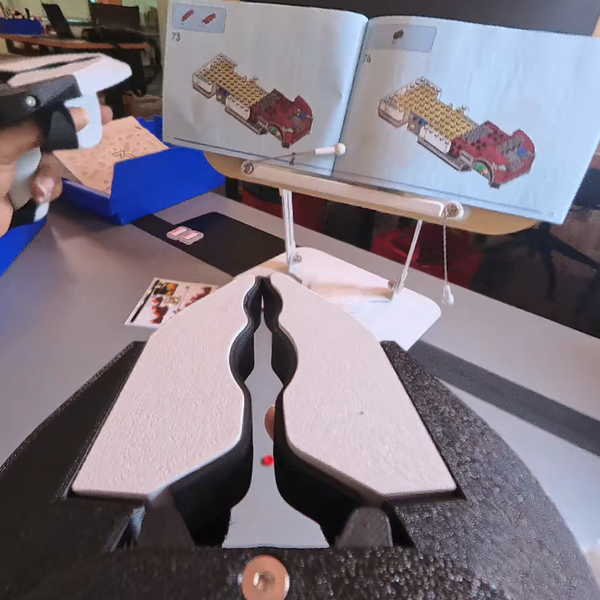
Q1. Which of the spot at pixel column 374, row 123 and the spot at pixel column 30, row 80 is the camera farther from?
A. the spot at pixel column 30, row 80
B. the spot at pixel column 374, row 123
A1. B

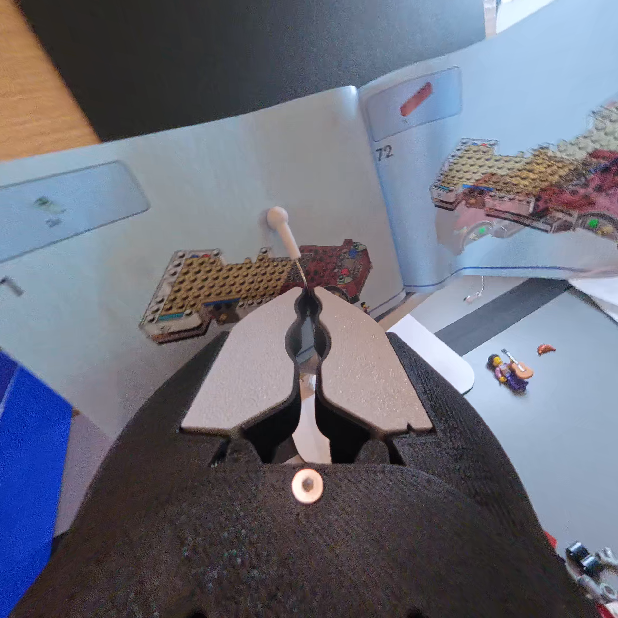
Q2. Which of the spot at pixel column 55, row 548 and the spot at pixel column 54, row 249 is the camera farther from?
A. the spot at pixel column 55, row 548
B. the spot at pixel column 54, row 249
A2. A

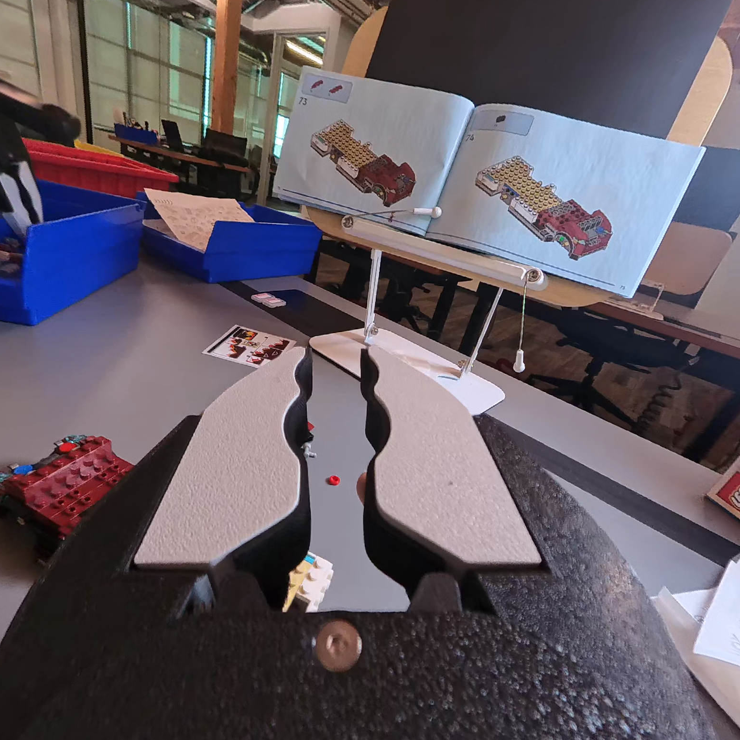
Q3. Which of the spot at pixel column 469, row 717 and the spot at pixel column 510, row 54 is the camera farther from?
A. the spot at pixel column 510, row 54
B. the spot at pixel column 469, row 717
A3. A

